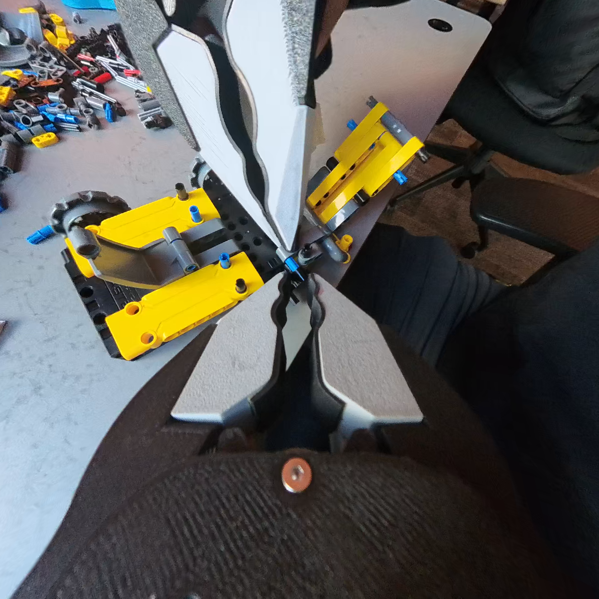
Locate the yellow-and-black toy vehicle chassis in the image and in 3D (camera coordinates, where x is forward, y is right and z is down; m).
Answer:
(168, 275), at (0.126, -0.066, -0.012)

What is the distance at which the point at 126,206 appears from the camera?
152 millimetres

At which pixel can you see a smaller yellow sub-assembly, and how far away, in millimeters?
[363, 165], 145 millimeters

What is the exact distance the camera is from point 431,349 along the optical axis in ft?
0.855

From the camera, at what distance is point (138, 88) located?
226mm

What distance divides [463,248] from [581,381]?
3.575ft

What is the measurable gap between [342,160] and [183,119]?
8.4cm

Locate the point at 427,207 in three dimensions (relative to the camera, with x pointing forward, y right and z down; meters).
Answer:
(1.127, 0.573, -0.412)

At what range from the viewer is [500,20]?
64.5cm

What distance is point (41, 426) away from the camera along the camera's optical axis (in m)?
0.125

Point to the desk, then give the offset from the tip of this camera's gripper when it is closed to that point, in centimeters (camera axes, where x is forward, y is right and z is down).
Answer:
(389, 65), offset (14.0, 10.5, -25.8)

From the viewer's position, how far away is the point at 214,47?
10.3cm

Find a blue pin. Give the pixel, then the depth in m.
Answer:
[290,263], 0.143 m

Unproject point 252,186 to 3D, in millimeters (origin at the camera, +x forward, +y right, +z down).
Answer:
(124, -23, -56)

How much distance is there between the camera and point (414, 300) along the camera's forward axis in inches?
11.62

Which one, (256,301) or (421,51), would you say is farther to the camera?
(421,51)

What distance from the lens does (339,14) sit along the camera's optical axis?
0.105 m

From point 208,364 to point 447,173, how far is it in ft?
3.961

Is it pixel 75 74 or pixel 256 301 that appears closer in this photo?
pixel 256 301

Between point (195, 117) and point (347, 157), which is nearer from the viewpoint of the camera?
point (195, 117)
